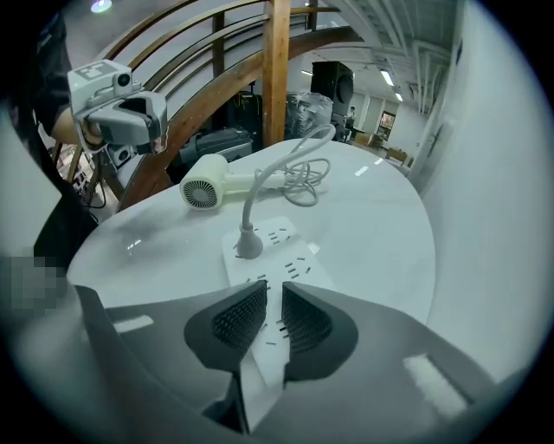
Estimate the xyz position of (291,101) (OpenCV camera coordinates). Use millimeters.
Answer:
(166, -1241, 1092)

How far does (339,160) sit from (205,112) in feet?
3.318

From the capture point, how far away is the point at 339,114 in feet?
5.562

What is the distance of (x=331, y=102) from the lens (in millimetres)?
1252

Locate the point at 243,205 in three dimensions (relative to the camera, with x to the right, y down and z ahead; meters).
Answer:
(-0.058, -0.026, 0.235)

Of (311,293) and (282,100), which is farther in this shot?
(282,100)

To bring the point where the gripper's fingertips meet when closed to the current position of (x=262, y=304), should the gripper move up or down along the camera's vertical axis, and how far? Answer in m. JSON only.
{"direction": "down", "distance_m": 0.020}

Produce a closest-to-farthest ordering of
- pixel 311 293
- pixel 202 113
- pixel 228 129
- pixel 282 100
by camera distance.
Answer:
pixel 311 293, pixel 202 113, pixel 282 100, pixel 228 129

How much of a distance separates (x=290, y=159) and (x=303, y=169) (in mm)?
123

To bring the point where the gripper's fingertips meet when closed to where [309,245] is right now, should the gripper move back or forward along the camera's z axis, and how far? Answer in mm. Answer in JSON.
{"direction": "forward", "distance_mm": 70}

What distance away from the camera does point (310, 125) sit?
1.278m

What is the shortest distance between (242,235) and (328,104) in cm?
193.3

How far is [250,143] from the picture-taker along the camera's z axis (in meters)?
0.997

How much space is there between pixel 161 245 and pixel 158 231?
1.56 inches

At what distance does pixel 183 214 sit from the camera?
217 millimetres

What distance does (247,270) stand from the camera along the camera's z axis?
0.126 meters

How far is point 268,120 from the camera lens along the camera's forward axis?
100.5 centimetres

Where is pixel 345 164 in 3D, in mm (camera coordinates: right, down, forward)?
(238, -187, 394)

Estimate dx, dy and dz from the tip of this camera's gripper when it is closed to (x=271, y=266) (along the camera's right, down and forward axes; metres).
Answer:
(0.003, -0.006, 0.021)

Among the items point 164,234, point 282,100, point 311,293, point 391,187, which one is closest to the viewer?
point 311,293

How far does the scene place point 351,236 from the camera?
0.188m

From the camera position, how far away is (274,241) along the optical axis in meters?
0.143

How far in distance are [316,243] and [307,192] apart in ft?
0.394

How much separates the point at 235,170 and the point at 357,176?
0.349 meters

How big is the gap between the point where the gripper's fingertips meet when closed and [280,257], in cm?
3.2

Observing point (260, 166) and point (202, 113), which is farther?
point (202, 113)

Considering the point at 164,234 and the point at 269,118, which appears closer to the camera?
the point at 164,234
